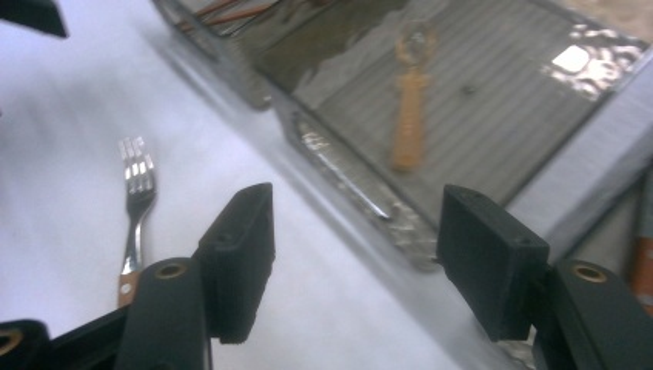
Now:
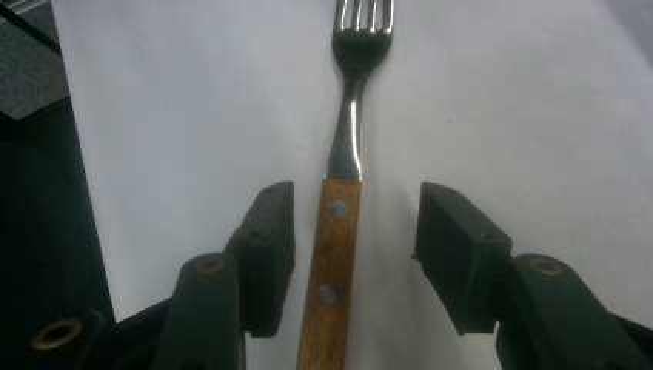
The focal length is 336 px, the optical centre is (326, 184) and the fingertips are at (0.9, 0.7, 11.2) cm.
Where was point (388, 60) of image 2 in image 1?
[156, 203]
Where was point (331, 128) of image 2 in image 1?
[125, 245]
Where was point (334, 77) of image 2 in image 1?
[128, 219]
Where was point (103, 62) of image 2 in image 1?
out of view
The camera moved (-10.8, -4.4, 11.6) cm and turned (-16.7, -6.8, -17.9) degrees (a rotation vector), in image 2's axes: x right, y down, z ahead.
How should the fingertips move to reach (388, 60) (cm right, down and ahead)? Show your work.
Match in image 1: (156, 203)
Lens distortion: small
Without the rotation = (156, 203) rotated by (16.7, 6.8, 17.9) degrees = (214, 59)
Disparity in x = 214 - 388 = -174 px
Pixels from centre = 214 - 326 = -112 px
Depth = (focal length * move right - pixels from centre * move ahead) / disparity = (336 * (-10.8) - (-112) * 11.6) / (-174) = (-3628.8 - (-1299.2)) / (-174) = -2329.6 / (-174) = 13.4 cm
Right of the camera = (x - centre x) * depth / focal length = (388 - 326) * 13.4 / 336 = 2.5 cm
Down from the camera = (y - centre y) * depth / focal length = (60 - 184) * 13.4 / 336 = -4.9 cm
From the fingertips = (right, down, depth) - fingertips = (2.5, -4.9, 13.4) - (0.9, 0.7, 11.2) = (1.6, -5.6, 2.2) cm
Would closing now pinch that exact spot? no
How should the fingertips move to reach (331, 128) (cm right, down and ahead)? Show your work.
Match in image 1: (125, 245)
Lens distortion: small
Without the rotation = (125, 245) rotated by (16.7, 6.8, 17.9) degrees = (179, 91)
Disparity in x = 179 - 331 = -152 px
Pixels from centre = 179 - 326 = -147 px
Depth = (focal length * move right - pixels from centre * move ahead) / disparity = (336 * (-10.8) - (-147) * 11.6) / (-152) = (-3628.8 - (-1705.2)) / (-152) = -1923.6 / (-152) = 12.7 cm
Right of the camera = (x - centre x) * depth / focal length = (331 - 326) * 12.7 / 336 = 0.2 cm
Down from the camera = (y - centre y) * depth / focal length = (128 - 184) * 12.7 / 336 = -2.1 cm
From the fingertips = (right, down, depth) - fingertips = (0.2, -2.1, 12.7) - (0.9, 0.7, 11.2) = (-0.7, -2.8, 1.5) cm
Would closing now pinch that exact spot? no
